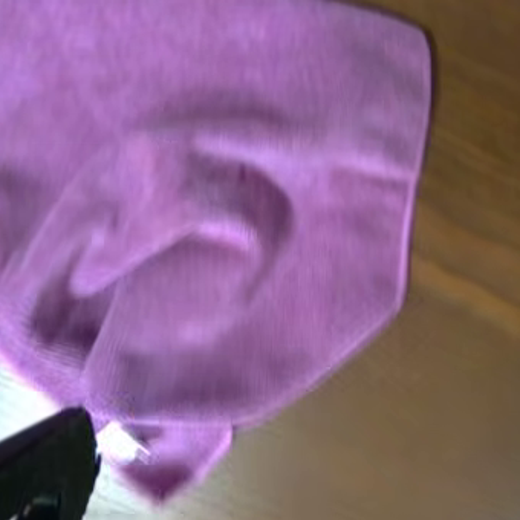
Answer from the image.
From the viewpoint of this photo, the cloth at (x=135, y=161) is 0.254 metres away.
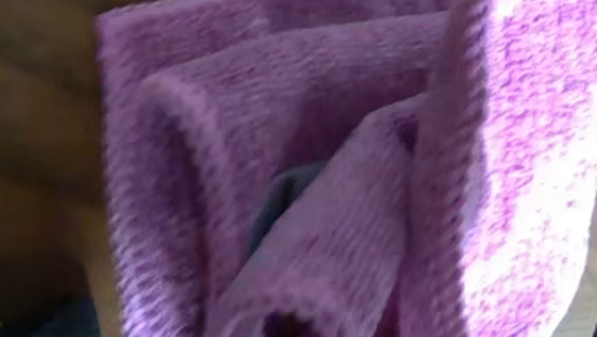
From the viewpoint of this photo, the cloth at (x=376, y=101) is 0.108 metres away.
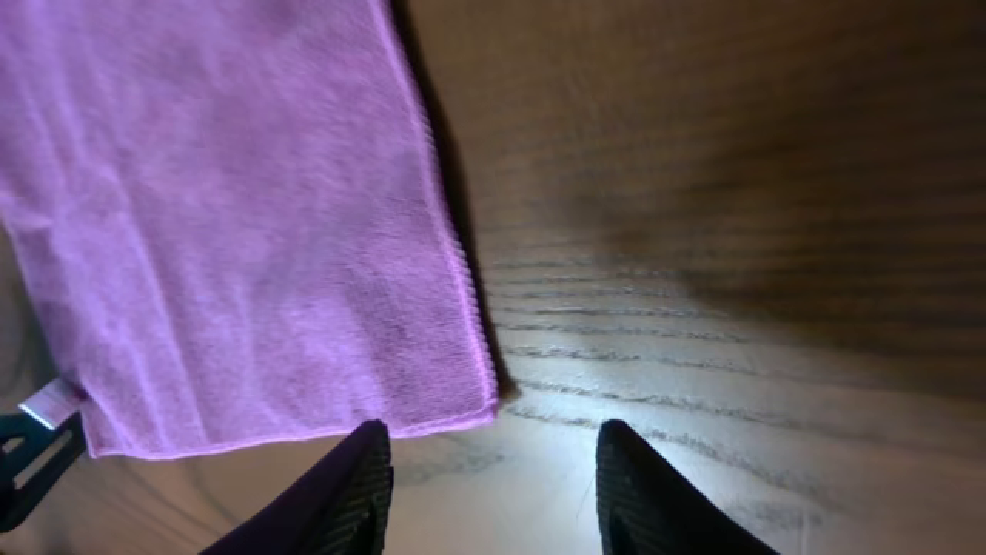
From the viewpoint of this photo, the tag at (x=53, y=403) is 0.282 metres away.
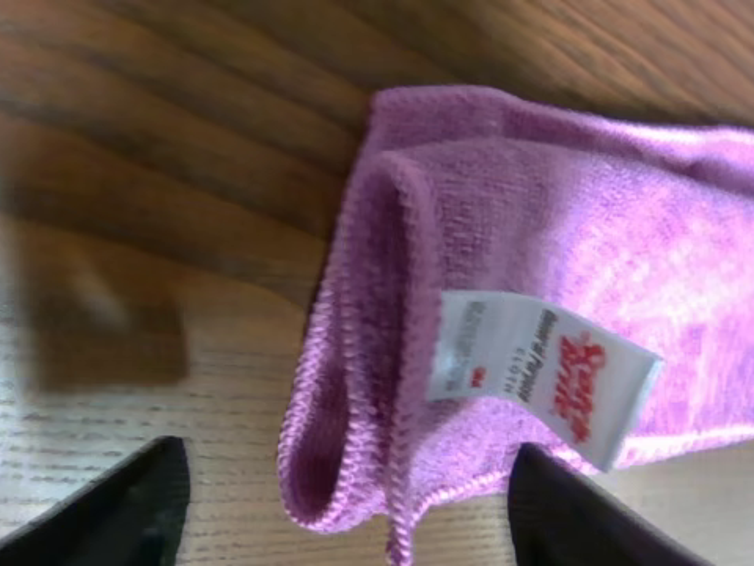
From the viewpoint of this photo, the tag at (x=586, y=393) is 0.087 metres away.
